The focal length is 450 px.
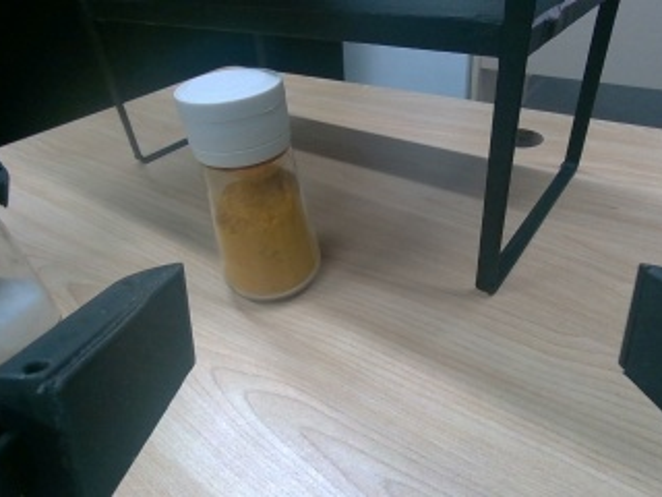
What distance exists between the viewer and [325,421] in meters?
0.265

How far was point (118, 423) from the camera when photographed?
0.073 meters

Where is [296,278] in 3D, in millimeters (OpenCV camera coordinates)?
(-25, 23, 349)

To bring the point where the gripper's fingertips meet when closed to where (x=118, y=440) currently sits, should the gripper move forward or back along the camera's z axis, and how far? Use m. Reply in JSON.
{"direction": "back", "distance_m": 0.038}

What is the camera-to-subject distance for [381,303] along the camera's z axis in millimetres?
341

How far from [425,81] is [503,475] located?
2.032m

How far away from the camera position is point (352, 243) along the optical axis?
1.342 ft

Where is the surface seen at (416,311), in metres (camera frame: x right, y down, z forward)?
(0.064, 0.046, 0.328)

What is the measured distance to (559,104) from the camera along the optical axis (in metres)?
1.611

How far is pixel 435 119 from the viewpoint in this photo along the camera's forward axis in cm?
62.4

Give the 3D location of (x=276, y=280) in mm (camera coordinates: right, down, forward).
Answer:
(-40, 24, 342)

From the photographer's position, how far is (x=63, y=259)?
447 mm

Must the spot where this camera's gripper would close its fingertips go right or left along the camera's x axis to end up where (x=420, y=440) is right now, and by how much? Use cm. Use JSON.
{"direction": "right", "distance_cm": 3.3}

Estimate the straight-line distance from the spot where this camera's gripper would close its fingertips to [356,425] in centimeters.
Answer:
17.7

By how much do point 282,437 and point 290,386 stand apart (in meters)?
0.036

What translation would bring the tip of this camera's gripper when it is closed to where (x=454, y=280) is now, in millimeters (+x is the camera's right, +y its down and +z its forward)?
(80, 19, 238)

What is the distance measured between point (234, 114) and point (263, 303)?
5.97 inches

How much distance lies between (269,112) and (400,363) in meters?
0.177

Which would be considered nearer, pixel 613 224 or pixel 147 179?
pixel 613 224

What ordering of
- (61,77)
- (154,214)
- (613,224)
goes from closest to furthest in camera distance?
(613,224) < (154,214) < (61,77)

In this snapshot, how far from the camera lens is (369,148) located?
1.874 feet

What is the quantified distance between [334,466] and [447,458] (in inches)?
2.41

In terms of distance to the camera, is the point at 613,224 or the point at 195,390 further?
the point at 613,224

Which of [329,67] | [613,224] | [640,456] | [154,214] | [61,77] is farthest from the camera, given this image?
[329,67]

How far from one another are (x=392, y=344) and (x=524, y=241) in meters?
0.159

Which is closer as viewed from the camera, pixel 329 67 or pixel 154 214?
pixel 154 214

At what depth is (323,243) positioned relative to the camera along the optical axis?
16.30 inches
